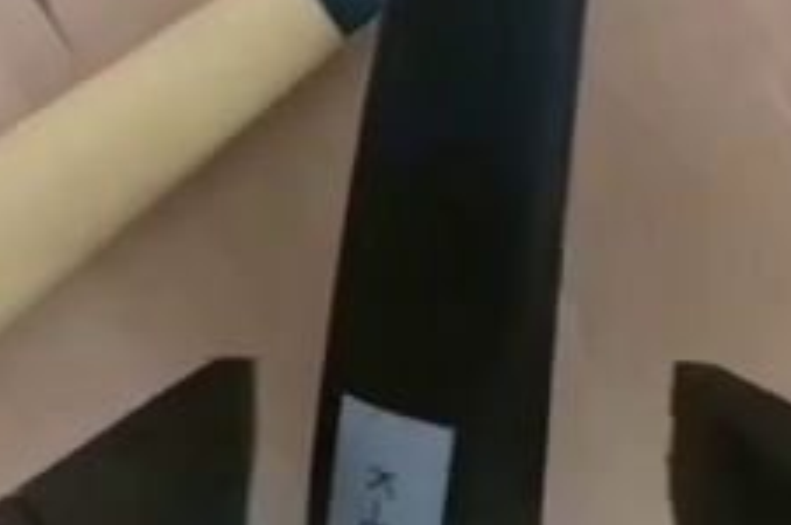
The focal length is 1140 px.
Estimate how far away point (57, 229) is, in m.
0.106
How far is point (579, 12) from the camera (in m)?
0.088
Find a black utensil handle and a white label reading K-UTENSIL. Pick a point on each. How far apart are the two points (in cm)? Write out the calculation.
Black utensil handle: at (446, 278), depth ≈ 8.5 cm
White label reading K-UTENSIL: at (393, 449), depth ≈ 8.6 cm
Gap in the image plane ≈ 1.4 cm
Depth gap = 8.6 − 8.5 = 0.1 cm
Straight-line distance = √(gap in the image plane² + depth gap²) = √(1.4² + 0.1²) = 1.4 cm
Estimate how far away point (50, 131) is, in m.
0.104
